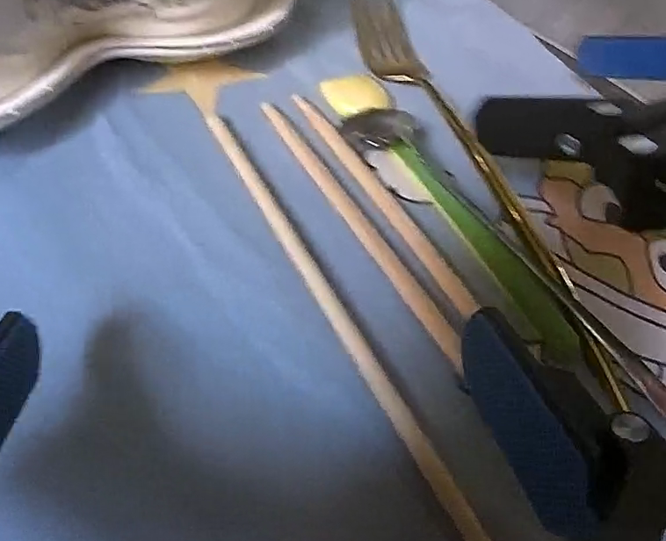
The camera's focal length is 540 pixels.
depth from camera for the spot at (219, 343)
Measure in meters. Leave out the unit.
0.138
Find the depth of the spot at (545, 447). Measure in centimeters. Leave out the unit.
8.4
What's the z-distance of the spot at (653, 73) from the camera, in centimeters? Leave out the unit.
19.3
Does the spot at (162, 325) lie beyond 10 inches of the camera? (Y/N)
N.
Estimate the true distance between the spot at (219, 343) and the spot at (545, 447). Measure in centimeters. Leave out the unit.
8.6
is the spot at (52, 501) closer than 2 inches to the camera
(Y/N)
N.
